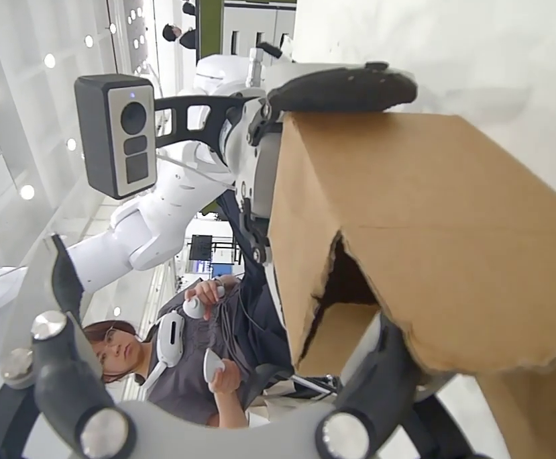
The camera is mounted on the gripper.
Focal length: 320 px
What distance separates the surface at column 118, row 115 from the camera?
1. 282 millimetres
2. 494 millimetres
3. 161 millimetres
3. 161 millimetres
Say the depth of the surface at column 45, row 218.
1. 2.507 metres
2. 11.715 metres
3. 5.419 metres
3. 5.419 metres
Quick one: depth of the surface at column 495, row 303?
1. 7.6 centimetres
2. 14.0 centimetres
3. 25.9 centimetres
1. 7.6 centimetres
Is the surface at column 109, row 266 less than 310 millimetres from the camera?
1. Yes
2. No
2. No
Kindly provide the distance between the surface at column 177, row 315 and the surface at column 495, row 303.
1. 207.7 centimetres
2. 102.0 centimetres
2. 102.0 centimetres
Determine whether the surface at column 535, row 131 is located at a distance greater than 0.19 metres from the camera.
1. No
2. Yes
1. No
